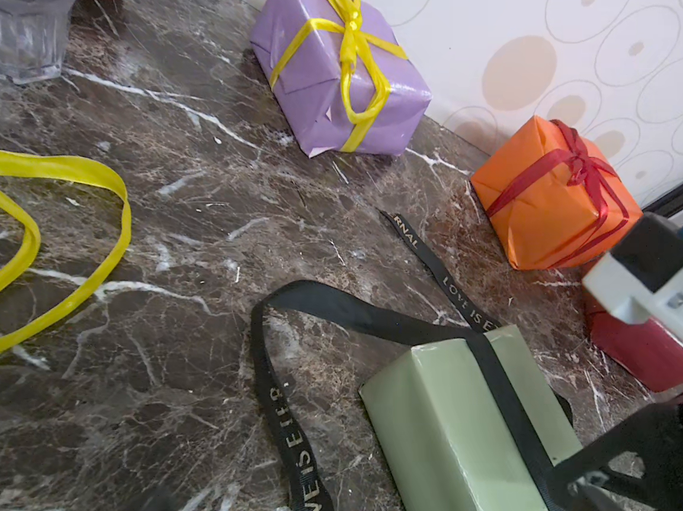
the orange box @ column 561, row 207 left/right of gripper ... Right.
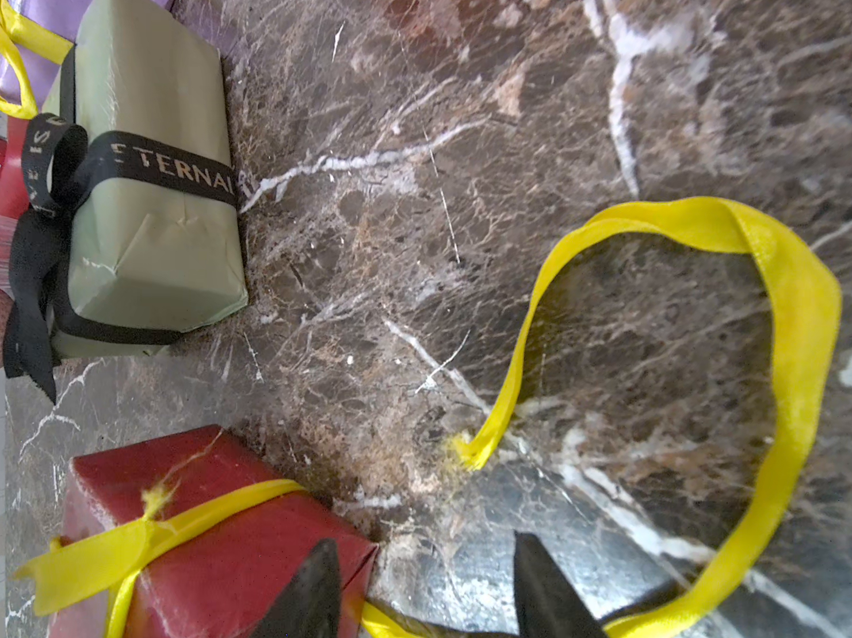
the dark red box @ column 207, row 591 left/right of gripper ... Left.
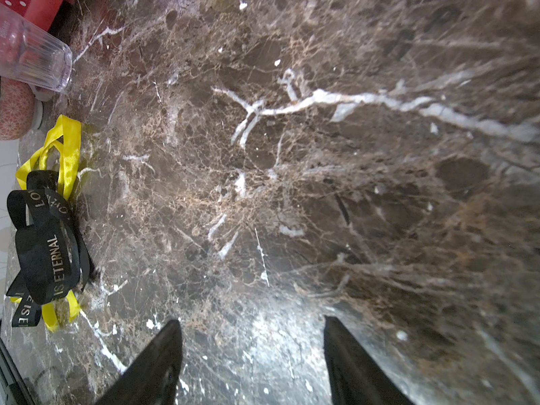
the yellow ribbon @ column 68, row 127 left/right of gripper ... Left.
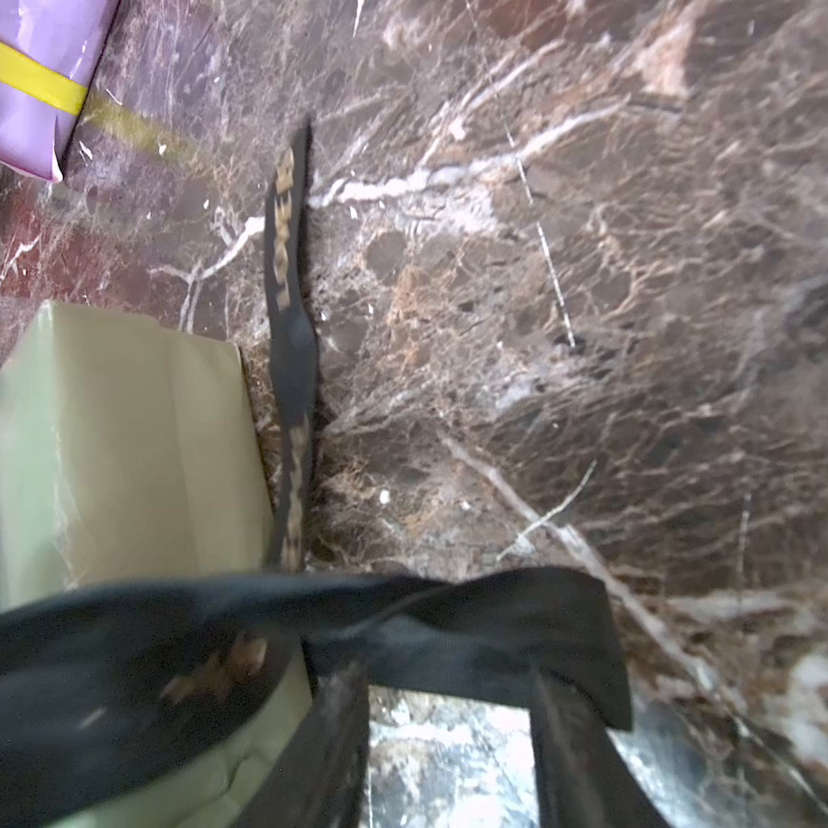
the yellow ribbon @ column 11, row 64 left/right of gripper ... Left.
